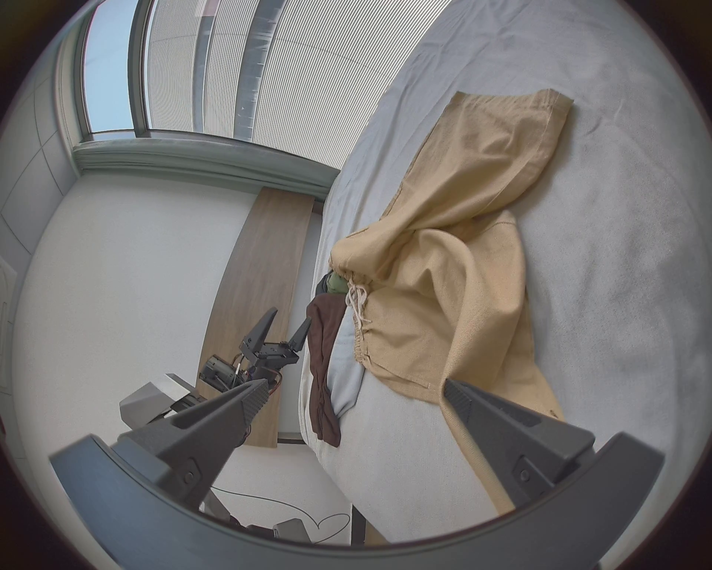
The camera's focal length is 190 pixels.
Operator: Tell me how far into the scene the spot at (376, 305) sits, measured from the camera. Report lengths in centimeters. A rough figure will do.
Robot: 32
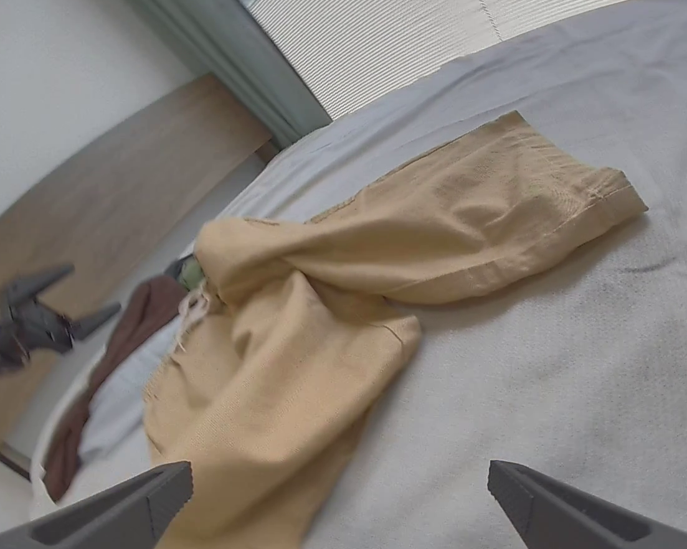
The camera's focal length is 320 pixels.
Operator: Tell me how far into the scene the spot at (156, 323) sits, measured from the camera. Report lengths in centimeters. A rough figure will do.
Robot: 44
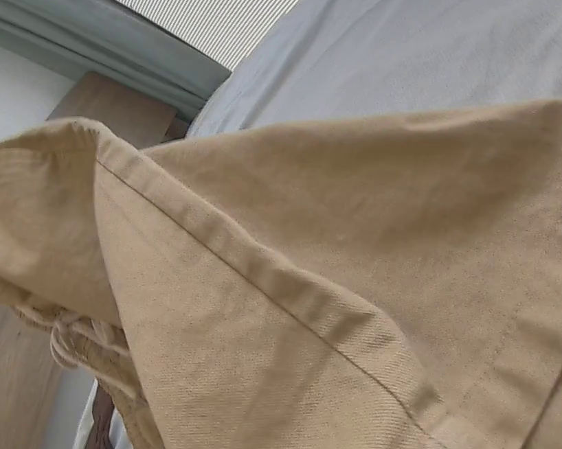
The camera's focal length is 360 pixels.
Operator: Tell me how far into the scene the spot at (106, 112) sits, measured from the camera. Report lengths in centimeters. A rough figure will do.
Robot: 122
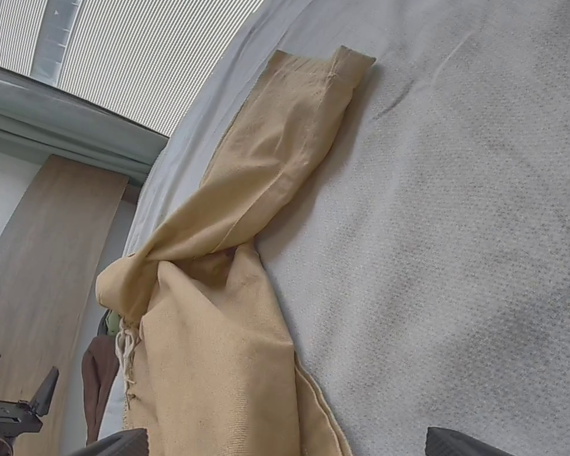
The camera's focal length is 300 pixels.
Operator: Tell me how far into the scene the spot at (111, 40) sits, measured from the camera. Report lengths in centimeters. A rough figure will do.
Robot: 99
